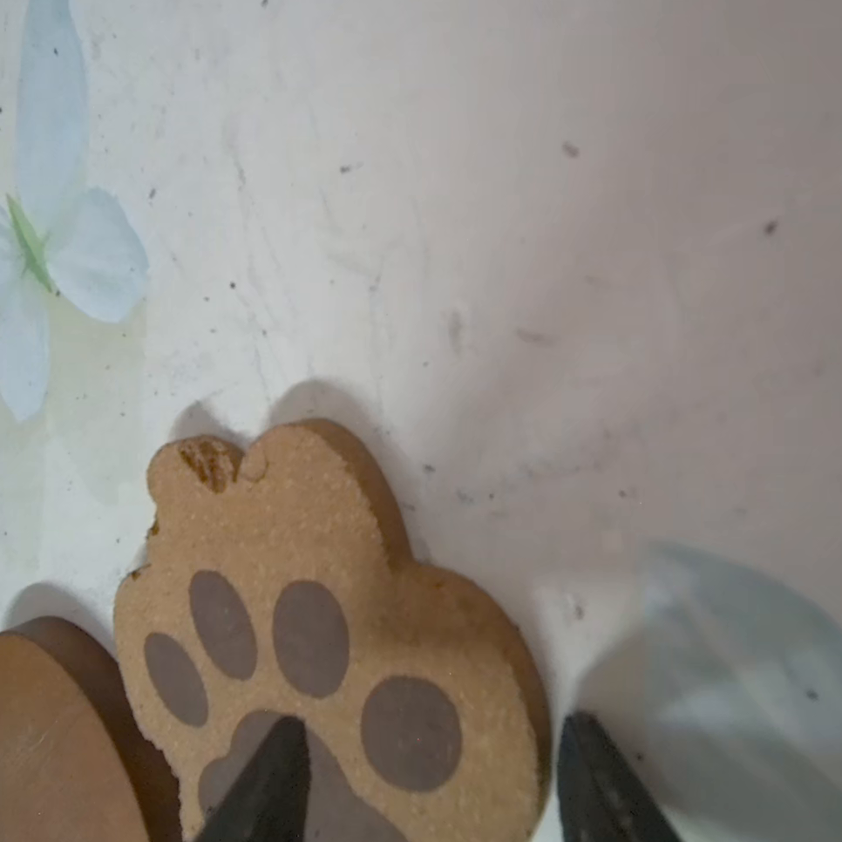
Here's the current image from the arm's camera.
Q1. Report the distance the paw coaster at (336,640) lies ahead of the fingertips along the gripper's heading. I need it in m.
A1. 0.021 meters

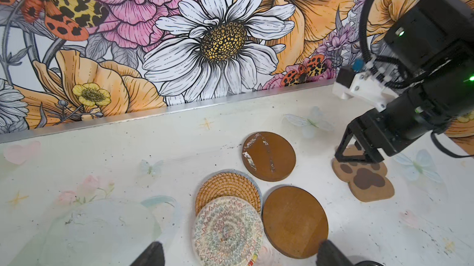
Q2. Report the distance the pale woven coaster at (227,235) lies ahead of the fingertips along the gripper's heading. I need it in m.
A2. 0.153 meters

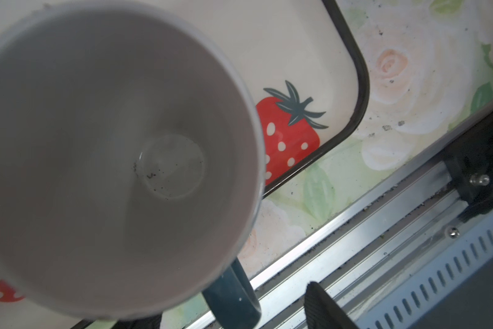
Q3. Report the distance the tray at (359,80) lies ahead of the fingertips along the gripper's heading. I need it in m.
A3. 0.118 meters

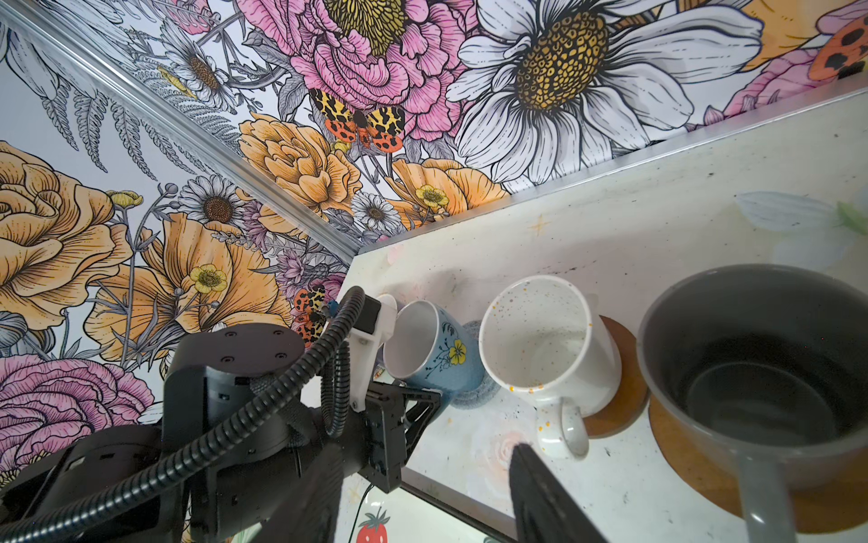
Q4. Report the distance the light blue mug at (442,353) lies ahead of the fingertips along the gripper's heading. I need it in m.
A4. 0.171 meters

